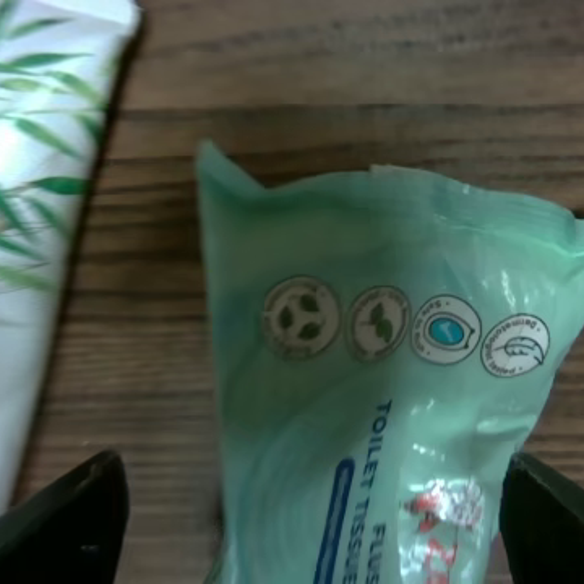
What is the separation between the fingertips and the teal packet @ column 404, row 283? No need to be exact.
2 inches
